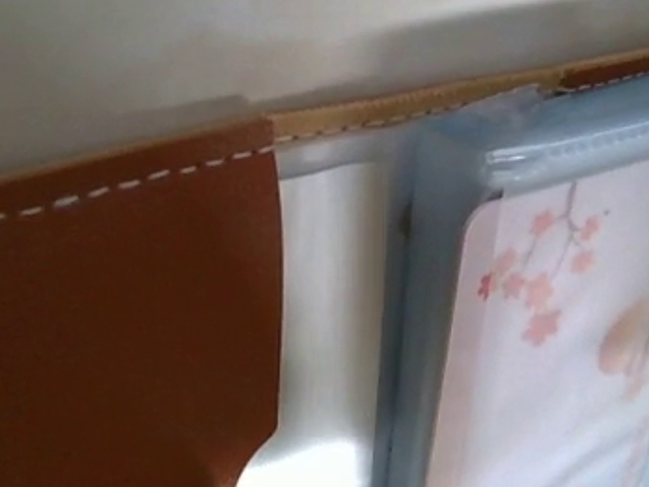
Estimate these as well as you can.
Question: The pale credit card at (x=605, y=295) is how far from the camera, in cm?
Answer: about 10.1 centimetres

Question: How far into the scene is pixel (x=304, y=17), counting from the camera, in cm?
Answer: about 7.4 centimetres

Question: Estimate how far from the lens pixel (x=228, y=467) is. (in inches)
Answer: about 3.5 inches

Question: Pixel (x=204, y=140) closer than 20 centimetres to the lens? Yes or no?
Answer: yes

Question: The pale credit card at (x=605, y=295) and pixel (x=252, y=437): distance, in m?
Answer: about 0.052 metres

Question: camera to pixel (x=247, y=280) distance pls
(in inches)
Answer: about 3.2 inches

